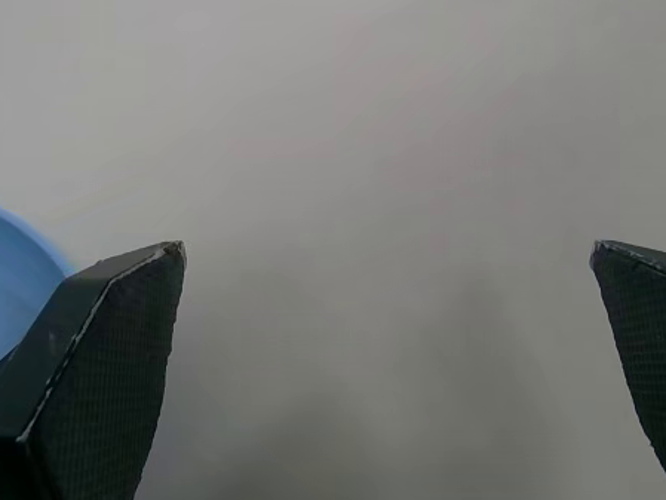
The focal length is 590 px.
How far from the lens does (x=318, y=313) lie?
14.0 centimetres

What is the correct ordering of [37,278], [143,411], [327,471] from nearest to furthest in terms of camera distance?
[143,411] < [327,471] < [37,278]

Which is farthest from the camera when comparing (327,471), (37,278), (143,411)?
(37,278)

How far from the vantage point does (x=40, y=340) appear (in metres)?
0.065

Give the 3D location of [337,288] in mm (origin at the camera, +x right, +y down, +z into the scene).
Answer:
(1, 9, 145)

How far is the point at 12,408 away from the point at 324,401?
0.073 meters

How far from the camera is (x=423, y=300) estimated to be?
0.458ft

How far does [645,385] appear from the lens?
8.7 cm

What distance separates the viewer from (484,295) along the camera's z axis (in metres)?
0.136

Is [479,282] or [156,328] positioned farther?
[479,282]

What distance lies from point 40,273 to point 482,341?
0.109 metres

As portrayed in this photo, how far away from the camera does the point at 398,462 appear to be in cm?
11.2

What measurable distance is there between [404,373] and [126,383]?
0.218ft

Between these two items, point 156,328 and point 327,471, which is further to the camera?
point 327,471

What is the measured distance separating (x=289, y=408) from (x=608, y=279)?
0.065 meters

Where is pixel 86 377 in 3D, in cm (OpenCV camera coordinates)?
(-2.7, 1.4, 6.6)

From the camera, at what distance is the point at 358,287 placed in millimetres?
145

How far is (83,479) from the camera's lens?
0.065m

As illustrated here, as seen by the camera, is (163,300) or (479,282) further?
(479,282)

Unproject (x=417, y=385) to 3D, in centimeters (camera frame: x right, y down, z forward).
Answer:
(1.8, 2.8, 12.4)

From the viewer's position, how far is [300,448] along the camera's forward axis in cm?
11.5

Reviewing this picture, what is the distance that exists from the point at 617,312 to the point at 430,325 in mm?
47
